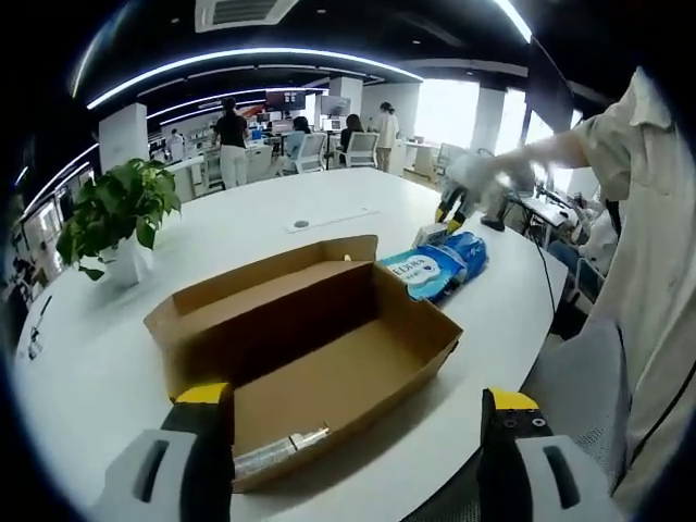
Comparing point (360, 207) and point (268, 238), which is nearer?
point (268, 238)

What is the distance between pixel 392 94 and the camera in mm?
4242

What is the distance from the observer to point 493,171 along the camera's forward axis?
375mm

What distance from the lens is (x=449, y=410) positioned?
0.24 m

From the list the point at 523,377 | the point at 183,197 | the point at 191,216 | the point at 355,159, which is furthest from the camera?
the point at 355,159

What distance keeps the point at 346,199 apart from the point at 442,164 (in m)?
4.04

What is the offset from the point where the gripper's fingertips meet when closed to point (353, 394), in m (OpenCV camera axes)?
(-0.003, 0.081, 0.127)

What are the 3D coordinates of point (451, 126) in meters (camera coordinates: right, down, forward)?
(1.940, -3.276, 3.681)

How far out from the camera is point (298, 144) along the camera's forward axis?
2.28 metres

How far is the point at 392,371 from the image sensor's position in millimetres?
279

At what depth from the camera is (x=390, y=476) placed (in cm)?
17.6

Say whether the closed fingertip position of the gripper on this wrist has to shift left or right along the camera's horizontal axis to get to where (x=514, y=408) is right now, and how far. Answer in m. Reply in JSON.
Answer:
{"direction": "right", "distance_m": 0.071}

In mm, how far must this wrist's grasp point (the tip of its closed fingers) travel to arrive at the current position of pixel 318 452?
117

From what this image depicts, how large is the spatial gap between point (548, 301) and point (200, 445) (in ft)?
2.05

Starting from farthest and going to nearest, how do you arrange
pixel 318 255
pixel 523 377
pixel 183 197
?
pixel 183 197, pixel 318 255, pixel 523 377

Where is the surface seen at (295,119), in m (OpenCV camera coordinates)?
(-0.788, -2.031, 2.220)

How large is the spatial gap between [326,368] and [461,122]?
5138 millimetres

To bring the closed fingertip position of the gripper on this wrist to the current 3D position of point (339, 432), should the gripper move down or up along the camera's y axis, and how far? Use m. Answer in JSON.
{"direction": "down", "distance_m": 0.067}

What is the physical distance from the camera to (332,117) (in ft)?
9.68

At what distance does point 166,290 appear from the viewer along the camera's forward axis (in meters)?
0.35

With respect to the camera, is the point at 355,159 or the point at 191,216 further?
the point at 355,159

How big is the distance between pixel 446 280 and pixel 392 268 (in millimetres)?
96

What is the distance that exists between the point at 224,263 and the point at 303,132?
2.58 metres

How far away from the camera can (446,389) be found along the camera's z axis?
261 mm

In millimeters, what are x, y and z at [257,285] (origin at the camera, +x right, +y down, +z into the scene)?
(-175, 3, 368)

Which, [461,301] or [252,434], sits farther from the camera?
[461,301]

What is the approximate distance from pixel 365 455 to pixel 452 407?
0.12 m
